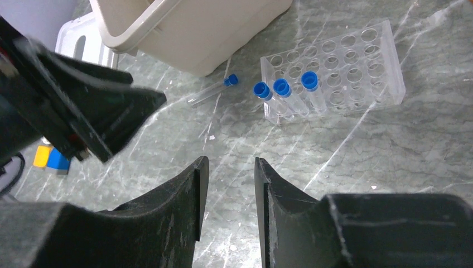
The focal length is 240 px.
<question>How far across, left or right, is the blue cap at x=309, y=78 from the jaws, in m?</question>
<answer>Right: 0.063m</answer>
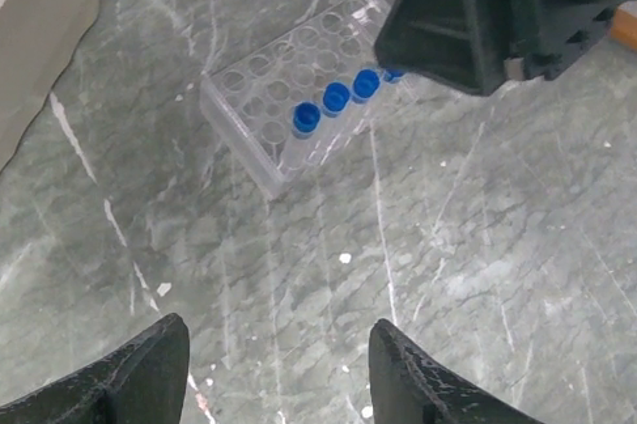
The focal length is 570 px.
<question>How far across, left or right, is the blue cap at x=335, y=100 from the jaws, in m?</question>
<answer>Right: 0.022m</answer>
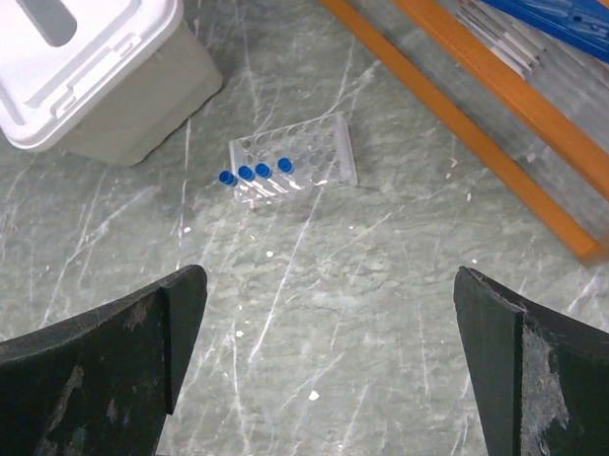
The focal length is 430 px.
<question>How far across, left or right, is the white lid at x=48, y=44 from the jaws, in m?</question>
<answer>Left: 0.283m</answer>
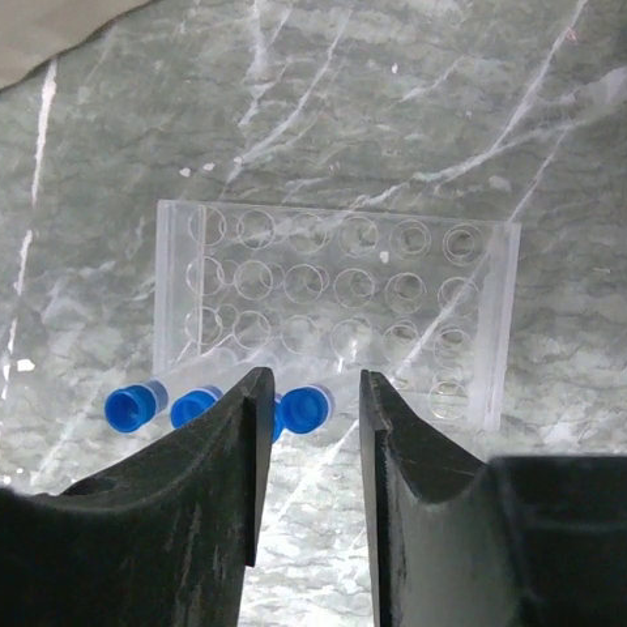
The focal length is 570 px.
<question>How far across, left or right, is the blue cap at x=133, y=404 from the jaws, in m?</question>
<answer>Left: 0.055m</answer>
